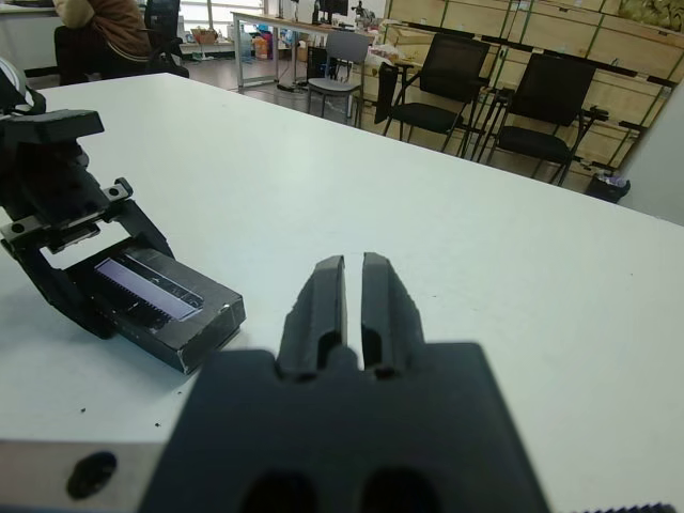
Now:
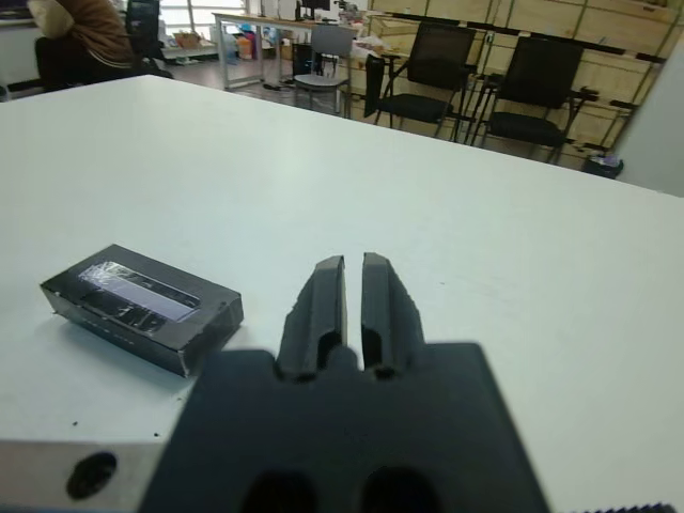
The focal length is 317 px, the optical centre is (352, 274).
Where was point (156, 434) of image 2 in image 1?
[157, 424]
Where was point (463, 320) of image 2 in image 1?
[454, 333]
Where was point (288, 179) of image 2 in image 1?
[295, 184]
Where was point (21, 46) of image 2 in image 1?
[41, 34]
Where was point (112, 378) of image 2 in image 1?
[118, 369]
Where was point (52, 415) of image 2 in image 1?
[60, 400]
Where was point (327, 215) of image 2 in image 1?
[331, 222]
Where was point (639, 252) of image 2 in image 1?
[633, 277]
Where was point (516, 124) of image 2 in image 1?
[525, 139]
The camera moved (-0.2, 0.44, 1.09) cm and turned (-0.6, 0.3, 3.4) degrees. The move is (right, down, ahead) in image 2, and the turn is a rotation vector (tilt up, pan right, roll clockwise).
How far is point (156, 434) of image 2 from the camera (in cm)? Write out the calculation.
Same point in image 1: (157, 424)
Lens distortion: small
Corrected for the turn = (157, 424) rotated by (0.6, -0.3, -3.4) degrees = (165, 432)
Parallax in x = 165 - 156 = 9 px, too small to triangulate
Estimated depth ≈ 16.4 cm
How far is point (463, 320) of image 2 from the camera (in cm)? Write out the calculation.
Same point in image 1: (454, 333)
Lens distortion: small
Corrected for the turn = (454, 333) rotated by (0.6, -0.3, -3.4) degrees = (455, 323)
Parallax in x = 455 - 463 = -8 px, too small to triangulate
Estimated depth ≈ 24.8 cm
